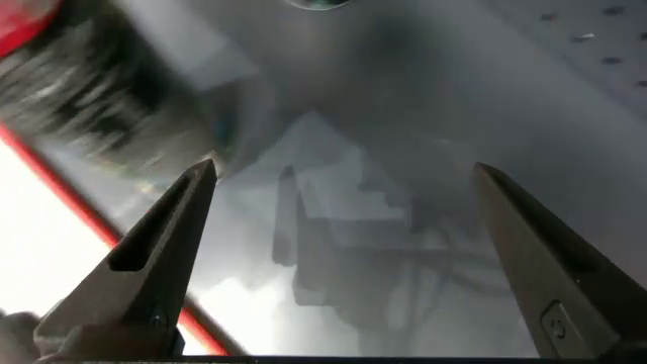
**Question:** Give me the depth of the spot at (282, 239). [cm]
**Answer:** Roughly 21.9 centimetres

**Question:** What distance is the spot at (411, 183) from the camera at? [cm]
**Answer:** Roughly 23.3 centimetres

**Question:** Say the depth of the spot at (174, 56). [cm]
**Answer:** Roughly 25.6 centimetres

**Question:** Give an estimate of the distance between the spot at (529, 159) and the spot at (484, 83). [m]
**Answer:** Roughly 0.067 metres

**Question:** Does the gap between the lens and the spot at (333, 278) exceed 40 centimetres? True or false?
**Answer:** False

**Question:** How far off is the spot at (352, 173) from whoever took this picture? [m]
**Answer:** Roughly 0.234 metres

